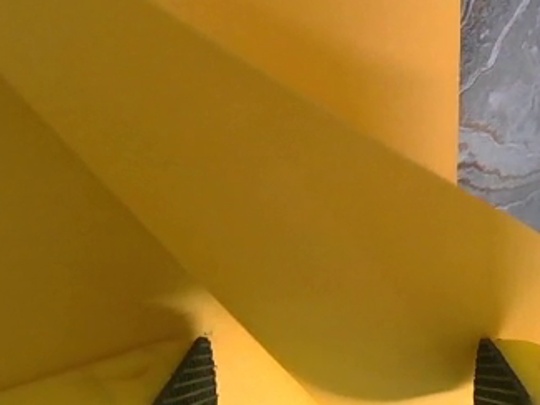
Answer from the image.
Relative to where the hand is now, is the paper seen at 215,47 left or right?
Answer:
left
